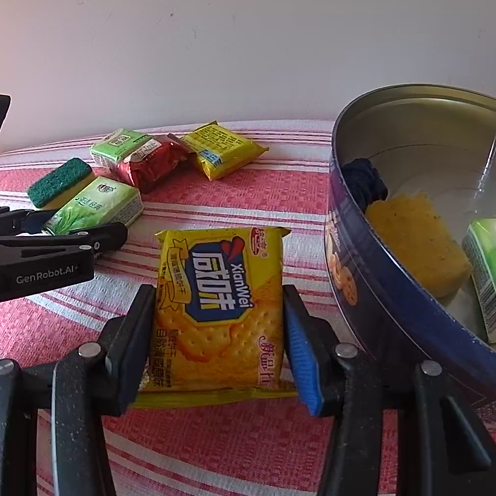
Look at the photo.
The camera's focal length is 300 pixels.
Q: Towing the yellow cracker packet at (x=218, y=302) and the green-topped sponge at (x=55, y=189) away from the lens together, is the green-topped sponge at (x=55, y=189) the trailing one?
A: No.
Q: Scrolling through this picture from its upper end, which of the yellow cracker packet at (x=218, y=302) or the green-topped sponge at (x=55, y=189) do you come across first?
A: The green-topped sponge.
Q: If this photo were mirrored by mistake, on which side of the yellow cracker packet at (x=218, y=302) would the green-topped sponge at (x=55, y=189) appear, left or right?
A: Right.
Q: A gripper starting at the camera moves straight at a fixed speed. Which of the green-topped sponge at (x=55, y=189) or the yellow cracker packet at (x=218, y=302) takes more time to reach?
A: The green-topped sponge.
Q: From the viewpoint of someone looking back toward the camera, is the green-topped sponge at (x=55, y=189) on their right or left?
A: Right.
